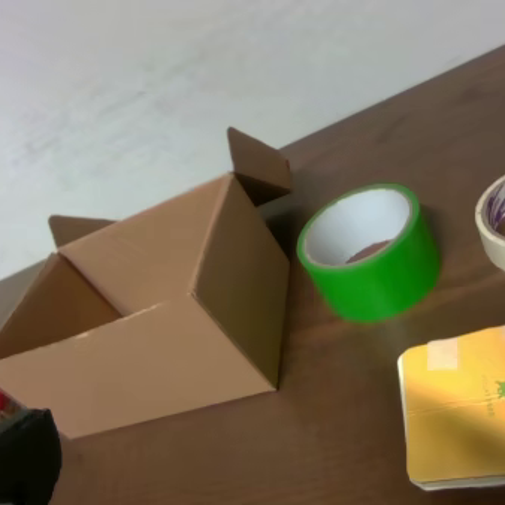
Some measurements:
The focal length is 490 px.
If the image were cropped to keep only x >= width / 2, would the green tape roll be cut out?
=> no
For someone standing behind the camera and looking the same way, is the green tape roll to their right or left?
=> right
